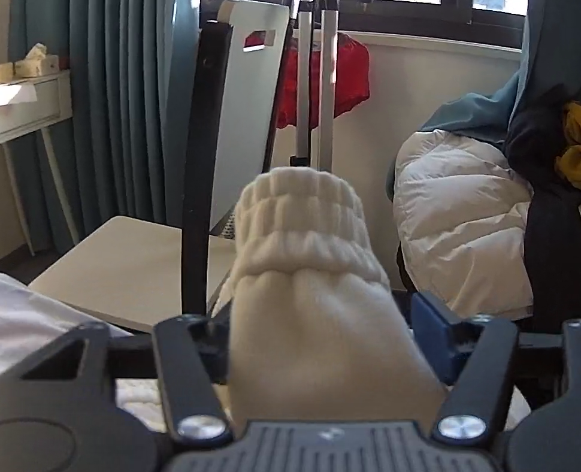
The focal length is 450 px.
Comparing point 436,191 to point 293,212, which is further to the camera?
point 436,191

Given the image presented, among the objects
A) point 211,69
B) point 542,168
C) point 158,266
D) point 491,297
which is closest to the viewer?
point 211,69

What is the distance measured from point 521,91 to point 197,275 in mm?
774

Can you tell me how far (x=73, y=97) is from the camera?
4.568ft

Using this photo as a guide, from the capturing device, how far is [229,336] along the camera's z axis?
0.349 ft

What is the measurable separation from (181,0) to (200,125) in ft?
2.743

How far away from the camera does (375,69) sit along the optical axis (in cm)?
115.6

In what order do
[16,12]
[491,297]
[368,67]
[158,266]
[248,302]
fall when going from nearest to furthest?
[248,302]
[491,297]
[158,266]
[368,67]
[16,12]

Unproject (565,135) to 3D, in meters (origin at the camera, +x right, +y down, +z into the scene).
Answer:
(0.563, -0.199, 0.774)

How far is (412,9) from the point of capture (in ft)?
3.698

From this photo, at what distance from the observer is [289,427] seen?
6.0 centimetres

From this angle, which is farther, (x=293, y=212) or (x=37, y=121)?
(x=37, y=121)

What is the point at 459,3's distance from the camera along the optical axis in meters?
1.111

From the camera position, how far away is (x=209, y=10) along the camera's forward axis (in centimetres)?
130.0

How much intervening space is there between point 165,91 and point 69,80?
40.0 centimetres

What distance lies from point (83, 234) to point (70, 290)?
85.6 centimetres

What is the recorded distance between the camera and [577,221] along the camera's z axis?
2.163 feet

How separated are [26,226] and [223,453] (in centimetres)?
192.8

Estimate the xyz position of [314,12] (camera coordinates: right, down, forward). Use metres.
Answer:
(0.045, -0.472, 0.860)

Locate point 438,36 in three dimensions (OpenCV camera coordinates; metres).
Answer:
(0.415, -0.564, 1.123)

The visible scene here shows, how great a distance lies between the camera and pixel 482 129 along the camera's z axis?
3.027 ft

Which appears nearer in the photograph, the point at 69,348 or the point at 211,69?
the point at 69,348

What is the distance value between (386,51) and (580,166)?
2.130 feet
